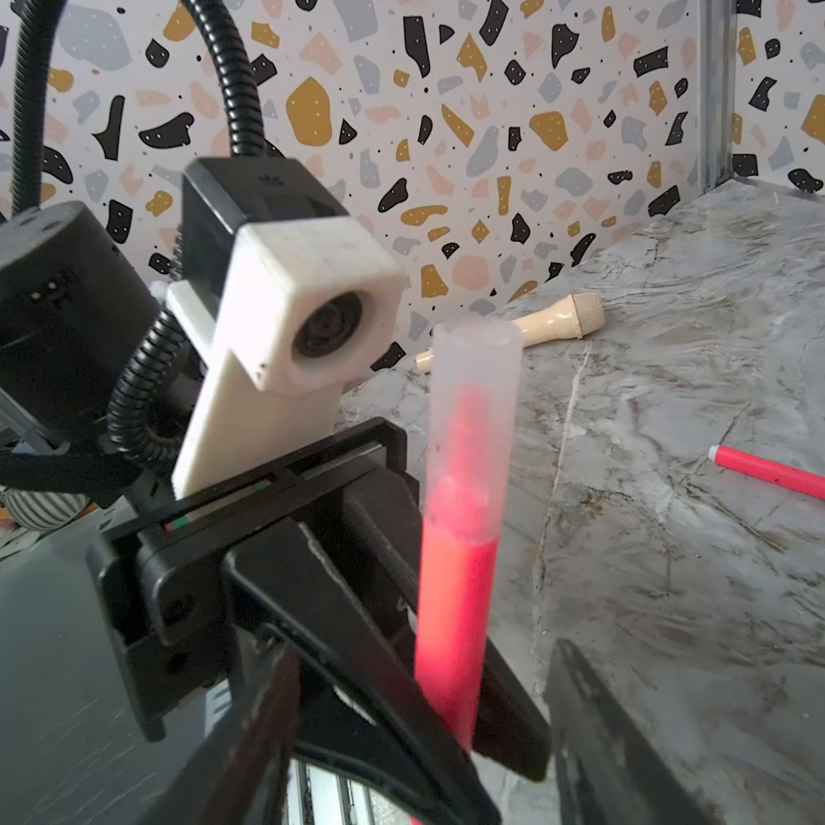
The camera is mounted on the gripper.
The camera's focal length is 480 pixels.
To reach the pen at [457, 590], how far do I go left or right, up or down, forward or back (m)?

0.006 metres to the right, 0.015 metres up, 0.004 metres forward

